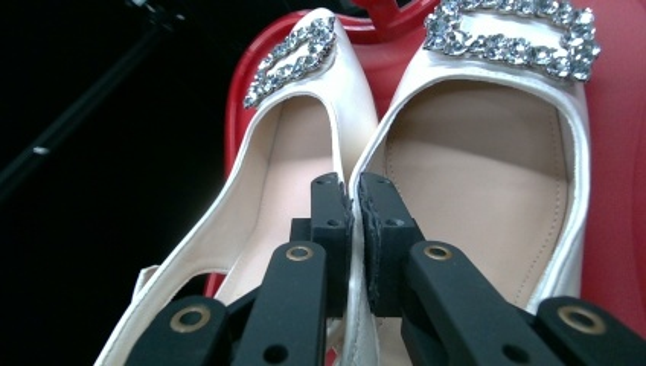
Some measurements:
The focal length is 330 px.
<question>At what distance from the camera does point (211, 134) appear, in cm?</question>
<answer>127.4</answer>
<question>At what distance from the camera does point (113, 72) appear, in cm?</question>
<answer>98.9</answer>
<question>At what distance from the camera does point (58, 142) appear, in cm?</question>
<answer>90.1</answer>
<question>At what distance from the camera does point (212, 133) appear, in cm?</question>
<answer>128.1</answer>
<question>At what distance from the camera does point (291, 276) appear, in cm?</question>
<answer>6.4</answer>
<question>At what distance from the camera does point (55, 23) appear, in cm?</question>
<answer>88.4</answer>
